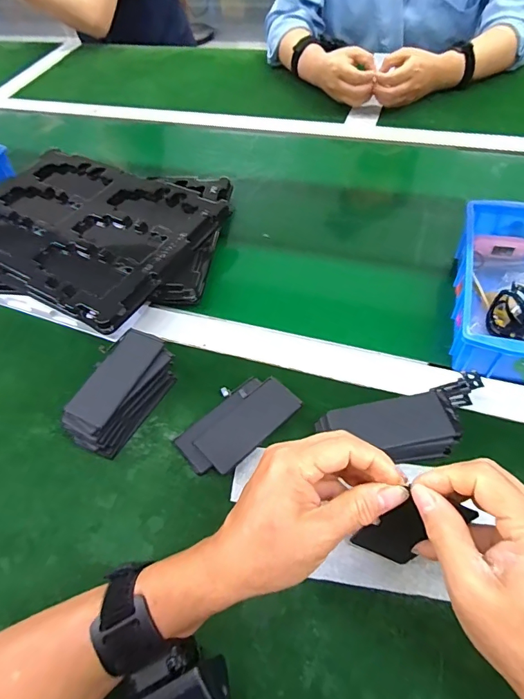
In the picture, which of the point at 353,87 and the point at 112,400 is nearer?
the point at 112,400

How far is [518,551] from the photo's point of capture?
0.205m

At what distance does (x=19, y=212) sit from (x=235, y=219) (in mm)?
289

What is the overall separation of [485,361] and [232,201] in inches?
15.66

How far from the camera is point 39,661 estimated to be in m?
0.247

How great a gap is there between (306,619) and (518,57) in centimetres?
93.7

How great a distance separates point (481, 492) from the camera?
22.4 centimetres

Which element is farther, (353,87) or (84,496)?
(353,87)

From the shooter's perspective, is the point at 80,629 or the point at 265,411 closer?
the point at 80,629

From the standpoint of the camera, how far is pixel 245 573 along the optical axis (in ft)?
0.787

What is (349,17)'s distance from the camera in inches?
34.24

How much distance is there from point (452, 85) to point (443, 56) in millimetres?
59

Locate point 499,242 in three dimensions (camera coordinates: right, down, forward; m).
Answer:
(0.267, -0.120, 0.481)

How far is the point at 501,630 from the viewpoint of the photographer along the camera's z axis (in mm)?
200

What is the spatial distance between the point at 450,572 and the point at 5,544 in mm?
337

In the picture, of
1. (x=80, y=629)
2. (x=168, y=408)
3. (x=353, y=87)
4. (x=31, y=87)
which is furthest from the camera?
(x=31, y=87)

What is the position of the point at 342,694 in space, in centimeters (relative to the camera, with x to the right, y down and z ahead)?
(5.2, 22.6, 27.9)

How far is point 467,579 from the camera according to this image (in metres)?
0.212

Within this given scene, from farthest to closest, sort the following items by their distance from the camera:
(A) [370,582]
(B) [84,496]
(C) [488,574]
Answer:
(B) [84,496] → (A) [370,582] → (C) [488,574]

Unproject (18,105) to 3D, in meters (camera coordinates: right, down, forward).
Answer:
(-0.514, -0.514, 0.901)

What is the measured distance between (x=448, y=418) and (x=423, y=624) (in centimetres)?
15.0

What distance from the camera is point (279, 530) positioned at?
0.786 feet

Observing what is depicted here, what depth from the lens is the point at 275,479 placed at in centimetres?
25.1
